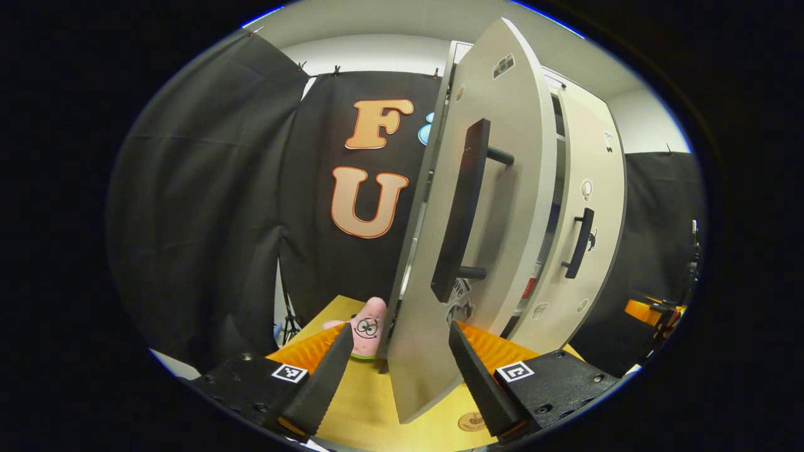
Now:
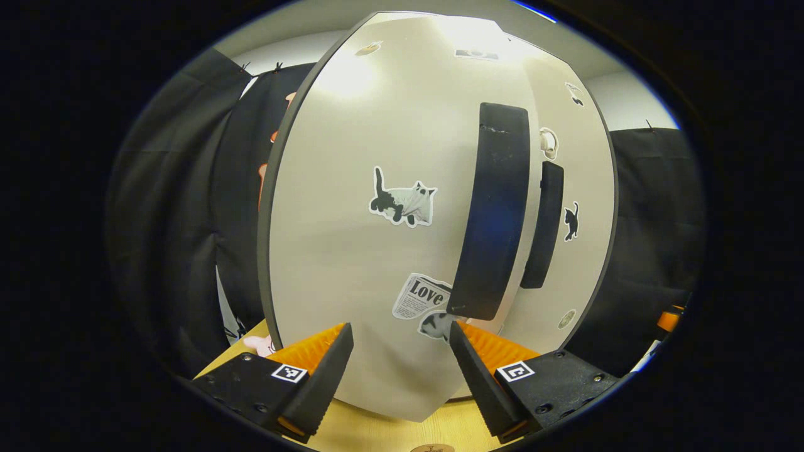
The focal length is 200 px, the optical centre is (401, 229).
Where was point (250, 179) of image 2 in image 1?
[320, 179]
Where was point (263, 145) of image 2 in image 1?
[333, 149]
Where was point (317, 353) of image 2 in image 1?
on the gripper
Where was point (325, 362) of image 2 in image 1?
on the gripper
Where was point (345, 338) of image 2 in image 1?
on the gripper
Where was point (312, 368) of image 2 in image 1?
on the gripper
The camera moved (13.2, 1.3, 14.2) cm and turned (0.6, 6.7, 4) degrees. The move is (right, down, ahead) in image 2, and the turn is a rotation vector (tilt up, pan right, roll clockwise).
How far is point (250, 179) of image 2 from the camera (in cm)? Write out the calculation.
In image 1: (320, 179)
Lens distortion: too large to triangulate
Estimated depth ≈ 57.7 cm
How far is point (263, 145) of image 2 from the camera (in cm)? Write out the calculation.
In image 1: (333, 149)
Lens distortion: too large to triangulate
Estimated depth ≈ 57.6 cm
